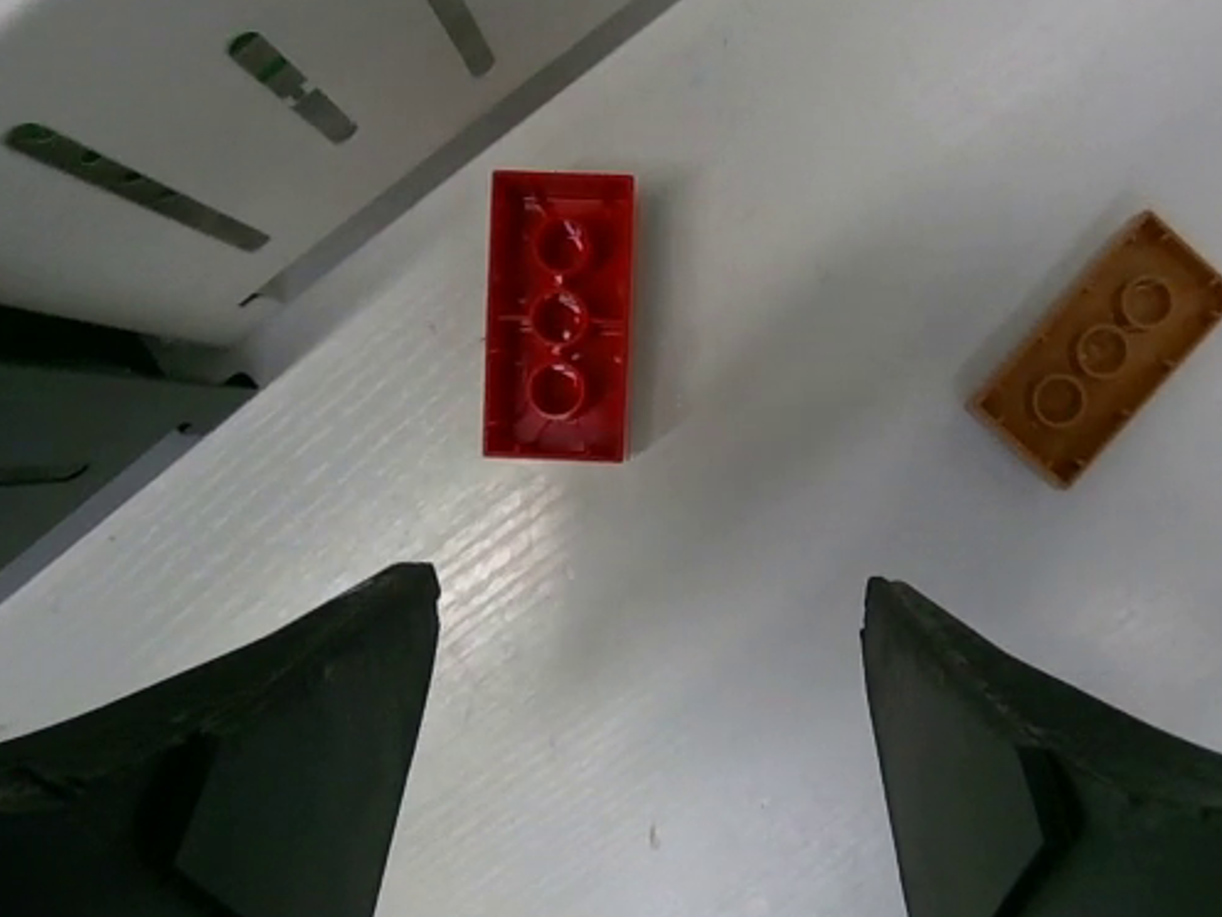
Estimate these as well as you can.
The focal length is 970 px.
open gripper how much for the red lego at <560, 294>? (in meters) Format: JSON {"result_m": 0.031}
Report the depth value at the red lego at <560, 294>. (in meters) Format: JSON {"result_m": 0.215}
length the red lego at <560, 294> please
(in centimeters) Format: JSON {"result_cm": 6.3}
